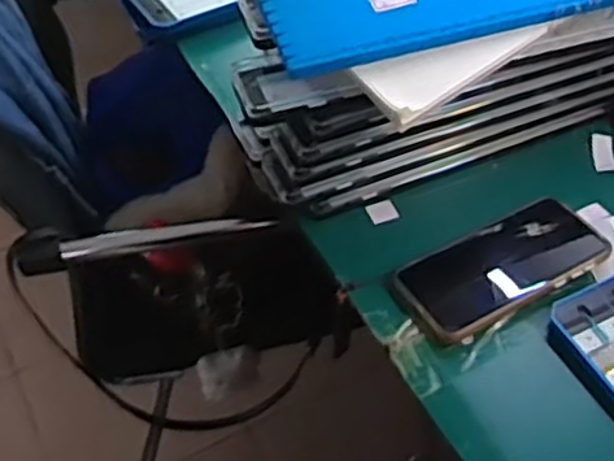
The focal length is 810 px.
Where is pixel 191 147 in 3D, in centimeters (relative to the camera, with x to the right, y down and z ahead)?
(-14.2, -10.5, 107.7)

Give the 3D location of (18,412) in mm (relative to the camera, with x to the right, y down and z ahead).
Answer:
(-504, 327, 1517)

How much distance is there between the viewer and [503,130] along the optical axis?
732 mm

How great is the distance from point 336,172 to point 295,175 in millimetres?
34

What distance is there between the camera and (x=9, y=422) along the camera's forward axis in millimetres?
1508

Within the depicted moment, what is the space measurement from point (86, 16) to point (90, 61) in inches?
2.53

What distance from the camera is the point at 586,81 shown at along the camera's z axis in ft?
2.347

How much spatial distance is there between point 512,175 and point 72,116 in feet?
1.614

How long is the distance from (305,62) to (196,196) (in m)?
0.378

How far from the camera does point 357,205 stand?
0.703 meters

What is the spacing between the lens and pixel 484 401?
56.6cm

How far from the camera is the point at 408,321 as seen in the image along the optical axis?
61.4cm

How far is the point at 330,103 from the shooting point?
62.7 cm

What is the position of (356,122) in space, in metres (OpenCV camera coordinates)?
(0.042, -0.083, 0.638)

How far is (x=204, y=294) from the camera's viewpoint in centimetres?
90.6

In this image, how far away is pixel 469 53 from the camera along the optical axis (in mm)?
628
